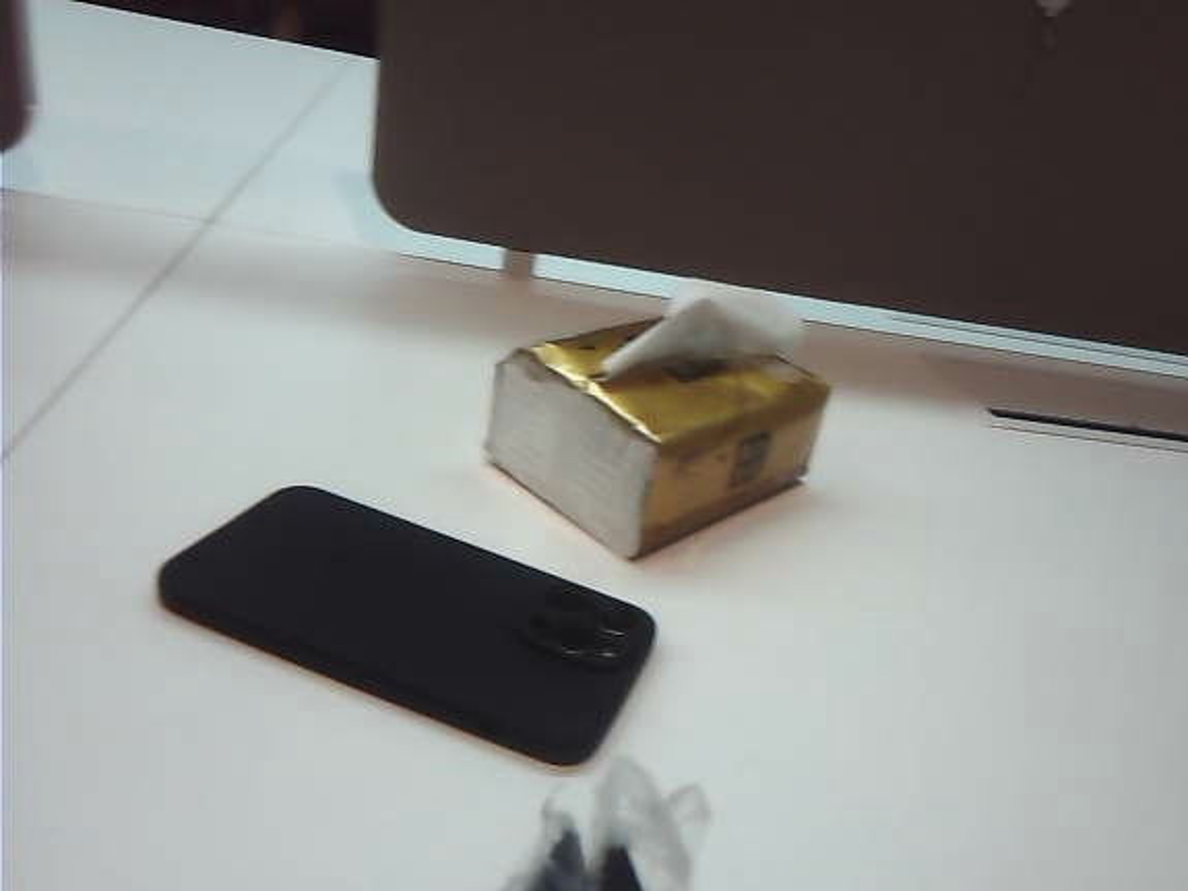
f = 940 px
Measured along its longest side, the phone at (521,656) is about 6.4 inches.
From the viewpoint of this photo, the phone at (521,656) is 12.6 inches away.
